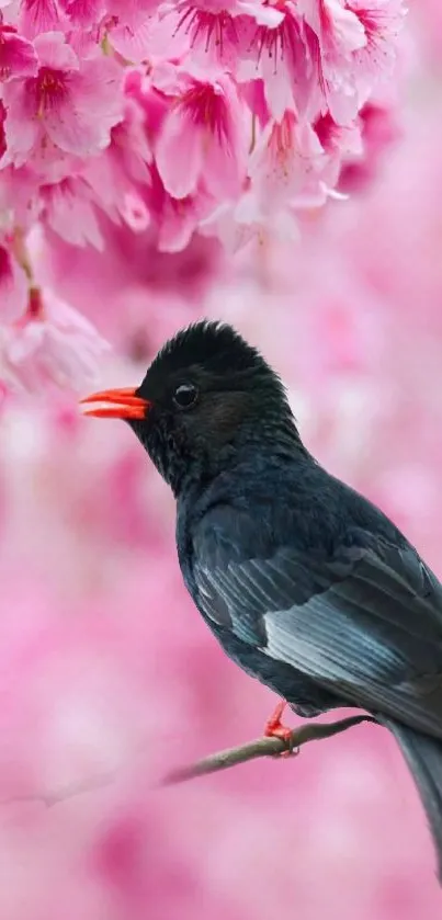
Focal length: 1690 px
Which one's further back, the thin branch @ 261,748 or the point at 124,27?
The thin branch @ 261,748.
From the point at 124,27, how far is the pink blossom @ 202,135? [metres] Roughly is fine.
0.04 metres.
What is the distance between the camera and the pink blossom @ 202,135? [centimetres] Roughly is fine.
39 centimetres.
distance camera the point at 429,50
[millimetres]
478 millimetres.
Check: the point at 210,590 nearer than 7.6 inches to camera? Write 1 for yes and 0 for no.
0
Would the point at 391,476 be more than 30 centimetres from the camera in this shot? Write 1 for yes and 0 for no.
1
